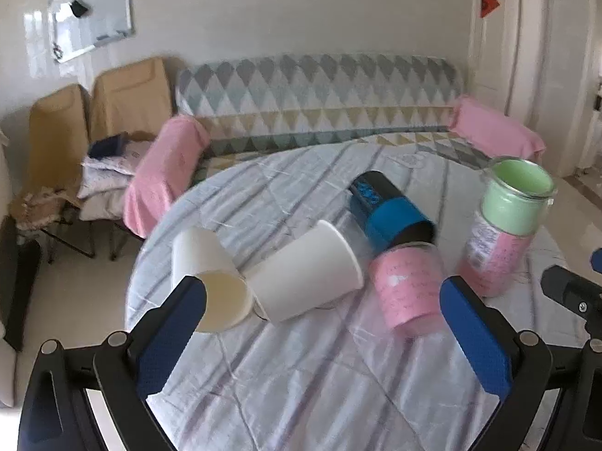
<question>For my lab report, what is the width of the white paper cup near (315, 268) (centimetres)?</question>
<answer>5.9 centimetres.</answer>
